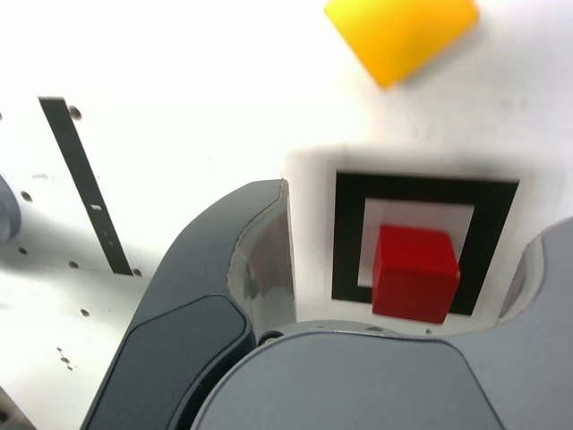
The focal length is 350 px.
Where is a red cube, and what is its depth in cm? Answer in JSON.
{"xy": [414, 274], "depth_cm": 18.2}
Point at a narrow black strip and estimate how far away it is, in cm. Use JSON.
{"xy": [85, 184], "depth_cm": 25.3}
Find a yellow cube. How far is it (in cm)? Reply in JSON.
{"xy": [401, 31], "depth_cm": 12.5}
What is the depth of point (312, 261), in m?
0.25
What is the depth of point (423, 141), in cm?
18.5
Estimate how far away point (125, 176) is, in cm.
24.2
